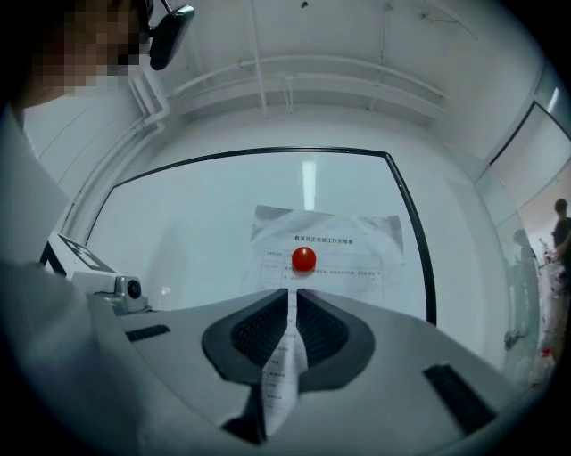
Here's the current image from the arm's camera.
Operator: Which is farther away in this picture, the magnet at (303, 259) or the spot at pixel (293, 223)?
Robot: The spot at pixel (293, 223)
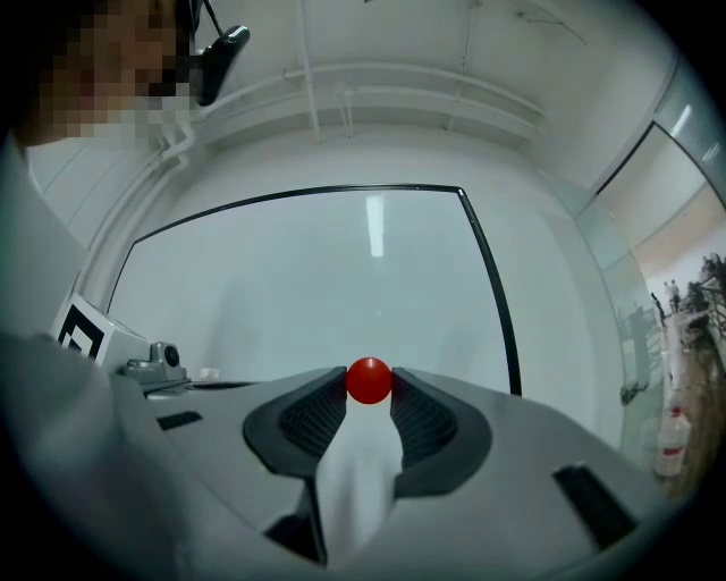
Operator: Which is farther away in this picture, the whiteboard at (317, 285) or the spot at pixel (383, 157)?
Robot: The spot at pixel (383, 157)
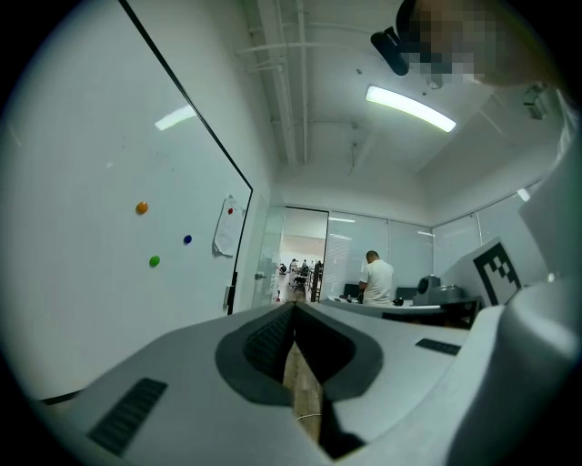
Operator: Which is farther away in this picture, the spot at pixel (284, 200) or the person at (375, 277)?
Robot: The spot at pixel (284, 200)
